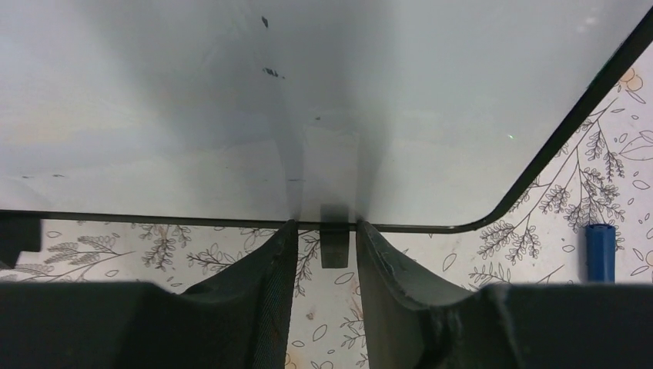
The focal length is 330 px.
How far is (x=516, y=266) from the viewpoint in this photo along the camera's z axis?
18.3 cm

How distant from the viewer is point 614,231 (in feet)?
0.577

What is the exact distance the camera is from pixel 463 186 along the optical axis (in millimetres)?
126

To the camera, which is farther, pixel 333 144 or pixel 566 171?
pixel 566 171

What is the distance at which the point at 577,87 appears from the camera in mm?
88

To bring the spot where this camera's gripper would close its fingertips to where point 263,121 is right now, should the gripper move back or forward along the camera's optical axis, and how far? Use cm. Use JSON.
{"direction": "back", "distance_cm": 4.8}

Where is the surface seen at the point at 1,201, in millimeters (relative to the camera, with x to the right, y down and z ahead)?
(-142, 5, 142)

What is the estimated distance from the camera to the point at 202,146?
11.1 cm

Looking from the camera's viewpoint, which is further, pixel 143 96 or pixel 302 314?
pixel 302 314

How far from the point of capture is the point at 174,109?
98mm

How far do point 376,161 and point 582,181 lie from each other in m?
0.146

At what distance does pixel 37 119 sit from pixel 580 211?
0.250 m

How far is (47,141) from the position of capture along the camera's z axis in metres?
0.111

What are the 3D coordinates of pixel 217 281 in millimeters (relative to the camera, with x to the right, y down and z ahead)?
(-27, 23, 81)

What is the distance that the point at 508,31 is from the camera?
0.250 ft

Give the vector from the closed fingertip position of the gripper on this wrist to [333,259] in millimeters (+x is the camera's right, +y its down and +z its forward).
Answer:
(2, 15, 7)

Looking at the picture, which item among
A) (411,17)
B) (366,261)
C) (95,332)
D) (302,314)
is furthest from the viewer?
(302,314)

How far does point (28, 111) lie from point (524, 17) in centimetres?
13.8

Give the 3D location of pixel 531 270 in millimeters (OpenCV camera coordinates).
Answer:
(112, 46, 184)

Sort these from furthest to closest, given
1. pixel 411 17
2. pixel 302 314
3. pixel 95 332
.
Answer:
1. pixel 302 314
2. pixel 411 17
3. pixel 95 332

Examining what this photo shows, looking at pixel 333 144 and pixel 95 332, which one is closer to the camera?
pixel 95 332

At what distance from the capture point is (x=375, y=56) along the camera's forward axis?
83 millimetres

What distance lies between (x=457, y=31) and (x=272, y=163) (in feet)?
0.230

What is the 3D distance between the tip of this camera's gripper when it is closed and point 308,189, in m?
0.027

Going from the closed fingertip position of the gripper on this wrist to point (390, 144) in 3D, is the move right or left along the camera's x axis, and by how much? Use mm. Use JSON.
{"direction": "right", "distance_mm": 21}

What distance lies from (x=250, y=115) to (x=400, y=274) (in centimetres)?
6.3

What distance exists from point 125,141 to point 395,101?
0.089 metres
